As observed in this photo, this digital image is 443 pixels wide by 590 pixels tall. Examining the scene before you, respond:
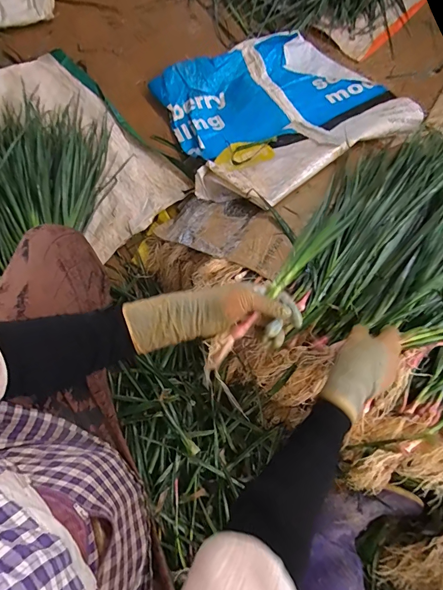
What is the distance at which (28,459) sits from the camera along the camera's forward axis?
0.410 meters

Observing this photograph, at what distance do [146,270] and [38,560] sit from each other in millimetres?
656

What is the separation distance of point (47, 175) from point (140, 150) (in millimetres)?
242

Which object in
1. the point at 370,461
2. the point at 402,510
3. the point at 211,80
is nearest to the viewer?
the point at 370,461

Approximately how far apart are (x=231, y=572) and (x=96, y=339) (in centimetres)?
26.1

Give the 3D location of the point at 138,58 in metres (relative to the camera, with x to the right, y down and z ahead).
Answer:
(-0.242, -0.691, 1.017)

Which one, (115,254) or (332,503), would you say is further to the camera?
(115,254)

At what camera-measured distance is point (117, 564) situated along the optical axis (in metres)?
0.398

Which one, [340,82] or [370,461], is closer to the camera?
[370,461]

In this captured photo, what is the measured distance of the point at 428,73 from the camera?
93.9 cm

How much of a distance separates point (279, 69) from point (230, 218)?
21.02 inches

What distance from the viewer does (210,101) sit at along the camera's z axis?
0.950 m

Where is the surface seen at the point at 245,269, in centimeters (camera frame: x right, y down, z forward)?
(4.3, -4.7, 63.8)

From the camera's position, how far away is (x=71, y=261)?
21.15 inches

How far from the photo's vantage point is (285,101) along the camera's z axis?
0.925m

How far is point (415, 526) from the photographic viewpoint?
0.629 meters

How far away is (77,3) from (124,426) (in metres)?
1.252

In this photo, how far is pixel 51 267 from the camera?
522mm

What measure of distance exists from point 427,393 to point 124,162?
2.805 ft

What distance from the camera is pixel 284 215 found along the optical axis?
69.1cm

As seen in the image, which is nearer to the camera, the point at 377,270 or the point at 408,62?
the point at 377,270

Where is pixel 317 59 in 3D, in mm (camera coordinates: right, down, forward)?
(267, -655, 968)

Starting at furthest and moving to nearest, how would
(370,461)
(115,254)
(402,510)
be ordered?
(115,254)
(402,510)
(370,461)
